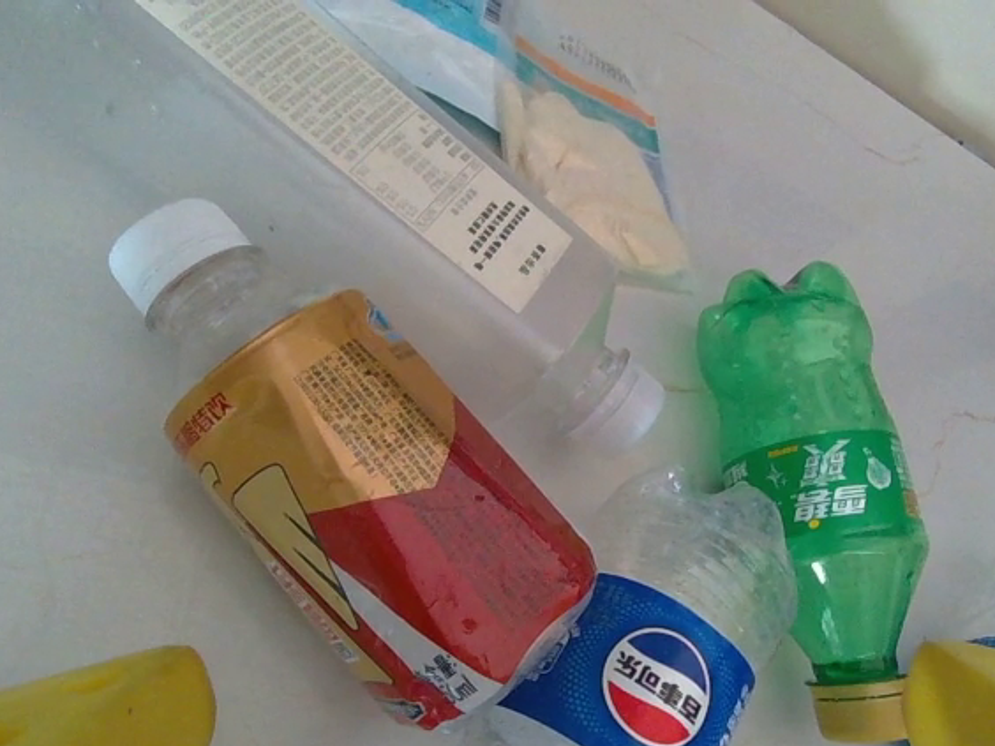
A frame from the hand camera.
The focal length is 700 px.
Compare the depth of the green bottle @ 808,443 and the blue label. Which is farther? Use a full sentence. -> Of the green bottle @ 808,443 and the blue label, the one sitting further away is the green bottle.
How far into the scene is the gold-and-red labelled bottle @ 369,512, counting from the camera? Use a full sentence. -> From the viewpoint of this photo, the gold-and-red labelled bottle @ 369,512 is 14.2 centimeters away.
width of the gold-and-red labelled bottle @ 369,512? Use a full sentence. -> The real width of the gold-and-red labelled bottle @ 369,512 is roughly 5.6 centimeters.
depth from camera for the white cap
Use a full sentence. -> The camera's distance to the white cap comes out to 15.4 centimeters.
what's the real distance the gold-and-red labelled bottle @ 369,512 to the blue label @ 658,690
Use a full sentence. -> The real-world distance between the gold-and-red labelled bottle @ 369,512 and the blue label is approximately 7.7 centimeters.
If you measured the gold-and-red labelled bottle @ 369,512 with a tape, what would you get along its longest side? Use a full sentence. -> The actual length of the gold-and-red labelled bottle @ 369,512 is close to 13.0 centimeters.
